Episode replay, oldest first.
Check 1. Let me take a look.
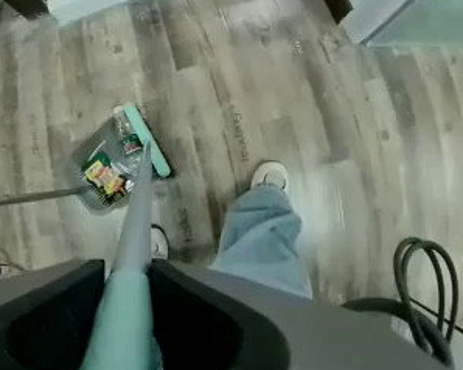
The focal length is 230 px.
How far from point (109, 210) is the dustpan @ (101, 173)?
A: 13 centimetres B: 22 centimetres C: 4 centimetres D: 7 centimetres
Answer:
A
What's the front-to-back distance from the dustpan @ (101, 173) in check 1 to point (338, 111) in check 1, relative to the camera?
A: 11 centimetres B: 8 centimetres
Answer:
A
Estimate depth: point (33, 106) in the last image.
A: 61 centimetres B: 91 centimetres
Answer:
A
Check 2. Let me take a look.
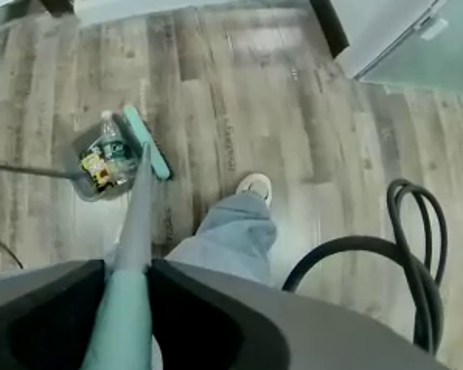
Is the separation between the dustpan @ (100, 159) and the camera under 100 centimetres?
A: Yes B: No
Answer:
A
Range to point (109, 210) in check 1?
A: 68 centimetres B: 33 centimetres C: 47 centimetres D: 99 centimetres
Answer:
A
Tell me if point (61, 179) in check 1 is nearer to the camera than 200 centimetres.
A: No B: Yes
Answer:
B
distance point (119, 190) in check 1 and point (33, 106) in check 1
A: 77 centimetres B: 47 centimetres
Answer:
B
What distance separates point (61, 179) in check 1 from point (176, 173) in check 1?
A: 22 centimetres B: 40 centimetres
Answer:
B
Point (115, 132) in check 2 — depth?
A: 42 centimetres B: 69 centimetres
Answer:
B
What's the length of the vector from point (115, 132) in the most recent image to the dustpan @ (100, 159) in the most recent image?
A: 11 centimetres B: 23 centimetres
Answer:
A
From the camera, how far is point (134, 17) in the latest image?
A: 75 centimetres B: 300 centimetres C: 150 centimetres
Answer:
A
